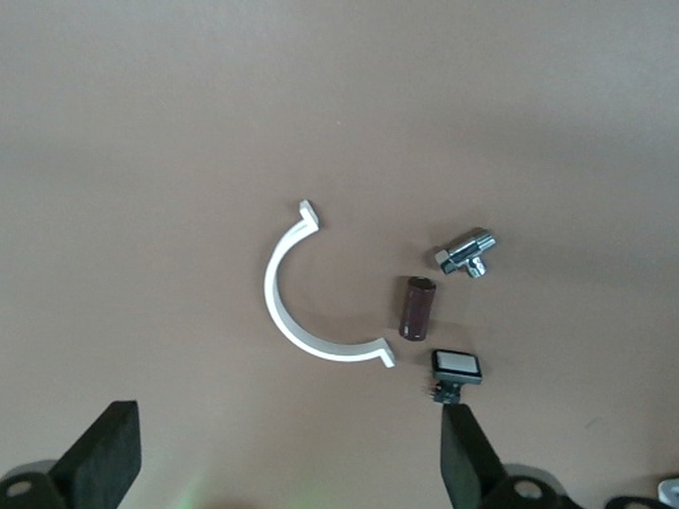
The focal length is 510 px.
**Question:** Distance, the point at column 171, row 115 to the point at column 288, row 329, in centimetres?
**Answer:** roughly 24.8 centimetres

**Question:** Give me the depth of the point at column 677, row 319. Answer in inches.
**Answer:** roughly 21.2 inches

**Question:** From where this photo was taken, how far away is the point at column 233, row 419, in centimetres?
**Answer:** roughly 61.8 centimetres

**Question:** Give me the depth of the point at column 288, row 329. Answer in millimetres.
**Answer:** roughly 547 millimetres

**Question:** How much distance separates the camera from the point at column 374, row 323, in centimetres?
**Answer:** roughly 56.0 centimetres

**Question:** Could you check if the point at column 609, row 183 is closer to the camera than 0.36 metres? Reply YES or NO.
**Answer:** NO

